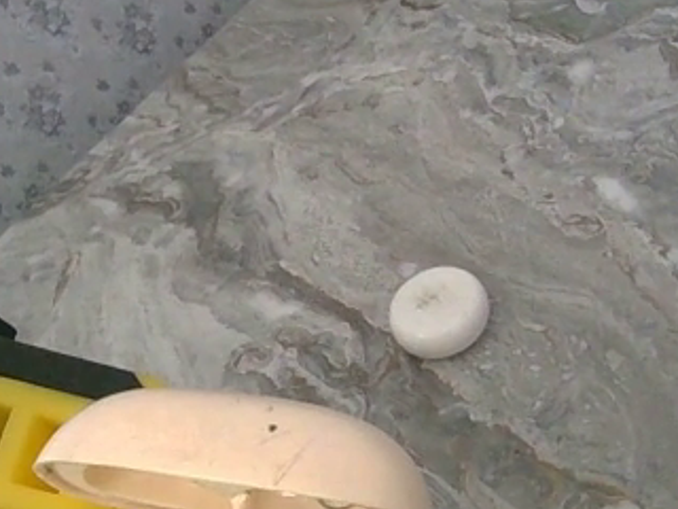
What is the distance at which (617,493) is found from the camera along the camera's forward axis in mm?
326

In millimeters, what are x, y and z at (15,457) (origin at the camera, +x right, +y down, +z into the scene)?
(-48, 30, 122)

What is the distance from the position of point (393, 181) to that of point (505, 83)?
99 mm

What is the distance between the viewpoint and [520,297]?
40.9cm

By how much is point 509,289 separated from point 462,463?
0.317 ft

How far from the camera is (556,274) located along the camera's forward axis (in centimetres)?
41.1

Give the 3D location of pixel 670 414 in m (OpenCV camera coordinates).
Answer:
(0.134, 0.065, 0.339)

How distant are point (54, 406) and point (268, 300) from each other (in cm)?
35.6

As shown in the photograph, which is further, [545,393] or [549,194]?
[549,194]

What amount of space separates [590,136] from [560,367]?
6.08 inches

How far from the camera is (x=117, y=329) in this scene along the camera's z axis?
0.516 metres

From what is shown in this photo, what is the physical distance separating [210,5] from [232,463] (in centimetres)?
76.0

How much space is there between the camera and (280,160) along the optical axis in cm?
57.0

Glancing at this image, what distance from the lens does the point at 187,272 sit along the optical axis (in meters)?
0.528

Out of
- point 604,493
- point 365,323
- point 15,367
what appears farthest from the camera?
point 365,323

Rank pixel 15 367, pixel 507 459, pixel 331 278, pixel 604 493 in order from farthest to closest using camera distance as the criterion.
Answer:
pixel 331 278 → pixel 507 459 → pixel 604 493 → pixel 15 367

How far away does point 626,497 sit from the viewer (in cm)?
32.4

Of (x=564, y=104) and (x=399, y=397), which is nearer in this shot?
(x=399, y=397)

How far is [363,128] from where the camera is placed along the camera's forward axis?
0.558 metres

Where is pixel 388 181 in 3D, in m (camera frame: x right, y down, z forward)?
(0.030, -0.045, 0.511)

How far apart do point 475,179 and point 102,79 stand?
411 mm

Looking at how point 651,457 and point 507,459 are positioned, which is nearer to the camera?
point 651,457

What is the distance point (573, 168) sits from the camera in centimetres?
45.5
